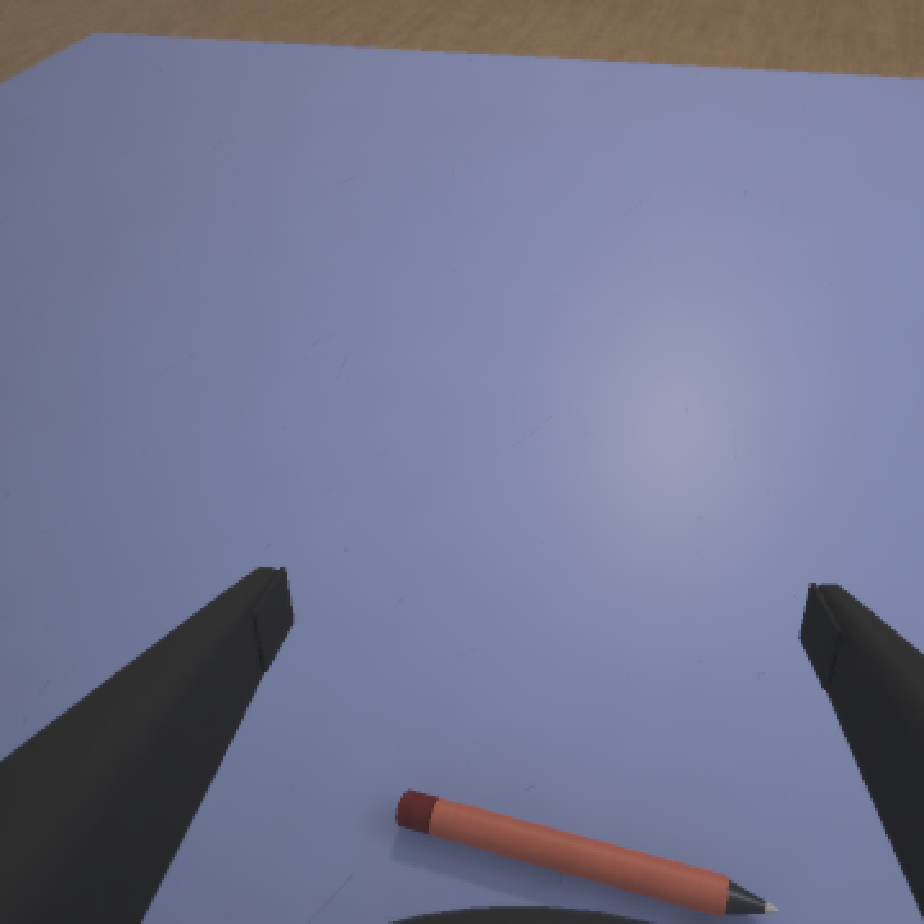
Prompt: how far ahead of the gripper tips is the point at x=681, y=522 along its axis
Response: 13.5 centimeters

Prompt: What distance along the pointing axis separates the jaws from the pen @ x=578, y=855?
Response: 1.7 centimeters

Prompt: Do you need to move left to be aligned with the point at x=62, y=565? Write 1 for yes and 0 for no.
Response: 1

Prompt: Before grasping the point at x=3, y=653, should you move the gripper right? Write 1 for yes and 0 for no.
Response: 0

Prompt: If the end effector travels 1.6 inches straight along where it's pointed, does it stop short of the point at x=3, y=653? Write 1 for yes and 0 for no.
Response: 1

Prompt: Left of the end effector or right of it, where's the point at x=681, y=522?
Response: Right

